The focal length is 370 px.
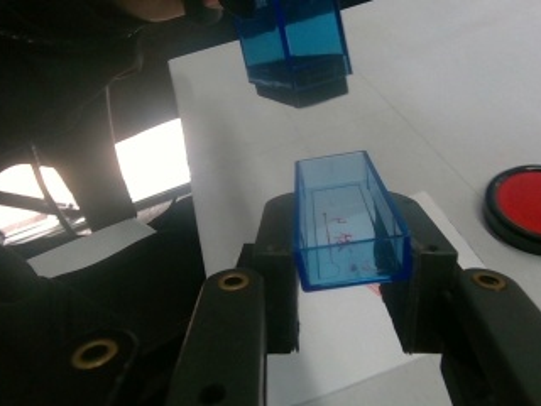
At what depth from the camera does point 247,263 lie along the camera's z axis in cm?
8.0

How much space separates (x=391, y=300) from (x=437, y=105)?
0.291 metres

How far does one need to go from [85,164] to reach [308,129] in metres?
0.281

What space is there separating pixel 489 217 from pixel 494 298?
19.3 cm

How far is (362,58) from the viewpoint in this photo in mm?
408

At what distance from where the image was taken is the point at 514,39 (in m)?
0.368

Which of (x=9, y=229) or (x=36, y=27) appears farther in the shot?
(x=9, y=229)

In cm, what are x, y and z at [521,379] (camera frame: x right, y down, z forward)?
(3.3, 2.3, 4.5)

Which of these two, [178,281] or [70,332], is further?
[178,281]

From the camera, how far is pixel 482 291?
6.5 cm

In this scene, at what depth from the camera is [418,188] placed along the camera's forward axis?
265mm

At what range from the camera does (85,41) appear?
27.7cm

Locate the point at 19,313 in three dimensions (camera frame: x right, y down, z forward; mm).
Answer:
(-151, 67, 237)

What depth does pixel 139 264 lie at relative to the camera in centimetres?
29.6

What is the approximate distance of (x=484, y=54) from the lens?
1.186 feet

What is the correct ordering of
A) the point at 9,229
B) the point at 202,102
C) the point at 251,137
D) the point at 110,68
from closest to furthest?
1. the point at 110,68
2. the point at 251,137
3. the point at 202,102
4. the point at 9,229

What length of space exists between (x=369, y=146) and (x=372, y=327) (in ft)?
0.524

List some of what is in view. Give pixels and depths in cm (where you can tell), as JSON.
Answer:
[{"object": "stamp", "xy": [293, 43], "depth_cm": 11.2}, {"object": "clear blue cap", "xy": [349, 222]}]
